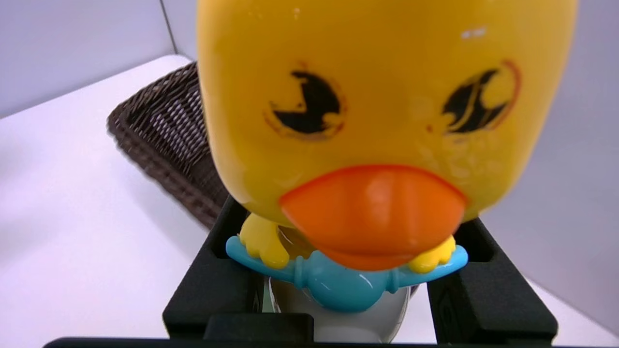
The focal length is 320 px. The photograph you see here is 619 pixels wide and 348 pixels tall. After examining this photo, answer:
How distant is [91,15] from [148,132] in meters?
0.294

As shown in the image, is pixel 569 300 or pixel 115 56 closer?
pixel 569 300

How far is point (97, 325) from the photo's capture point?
0.849 feet

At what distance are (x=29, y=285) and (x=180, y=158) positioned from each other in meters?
0.173

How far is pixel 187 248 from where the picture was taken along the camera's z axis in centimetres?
31.2

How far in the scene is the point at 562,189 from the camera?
0.239 metres

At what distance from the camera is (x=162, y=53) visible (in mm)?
573

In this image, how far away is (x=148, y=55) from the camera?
21.90 inches

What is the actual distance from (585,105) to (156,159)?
312mm

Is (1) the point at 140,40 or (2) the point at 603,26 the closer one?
(2) the point at 603,26

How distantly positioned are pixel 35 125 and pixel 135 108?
0.773ft

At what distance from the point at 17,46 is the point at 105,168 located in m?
0.222

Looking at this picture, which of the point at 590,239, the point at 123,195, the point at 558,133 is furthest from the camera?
the point at 123,195

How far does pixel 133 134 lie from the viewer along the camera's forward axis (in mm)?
276

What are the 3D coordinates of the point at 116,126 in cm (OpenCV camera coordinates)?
(-17.6, -4.7, 28.2)

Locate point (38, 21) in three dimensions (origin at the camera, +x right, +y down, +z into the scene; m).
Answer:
(-0.367, -0.212, 0.421)

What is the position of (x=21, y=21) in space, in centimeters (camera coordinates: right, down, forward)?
(-37.8, -20.4, 40.8)

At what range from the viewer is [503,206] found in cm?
28.3

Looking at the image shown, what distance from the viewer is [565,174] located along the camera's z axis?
23.3cm

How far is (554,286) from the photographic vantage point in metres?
0.292

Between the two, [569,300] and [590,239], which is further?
[569,300]

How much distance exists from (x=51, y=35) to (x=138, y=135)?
1.018 ft

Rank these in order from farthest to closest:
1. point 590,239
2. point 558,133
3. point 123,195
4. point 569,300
point 123,195 > point 569,300 > point 590,239 > point 558,133
